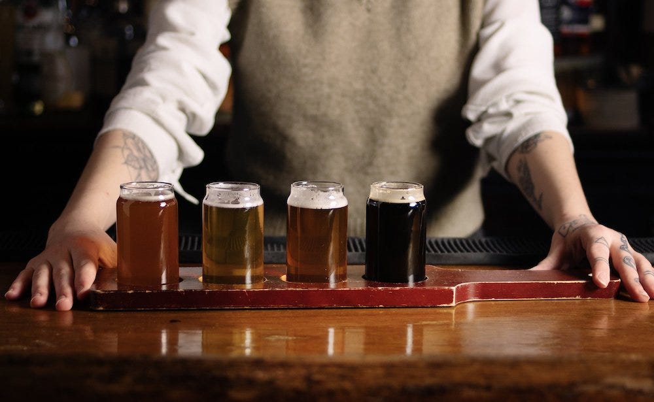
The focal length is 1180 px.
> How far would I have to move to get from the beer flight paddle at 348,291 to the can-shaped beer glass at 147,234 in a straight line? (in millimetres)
182
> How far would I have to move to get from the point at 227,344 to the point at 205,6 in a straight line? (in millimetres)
631
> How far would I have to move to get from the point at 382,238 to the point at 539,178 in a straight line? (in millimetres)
342
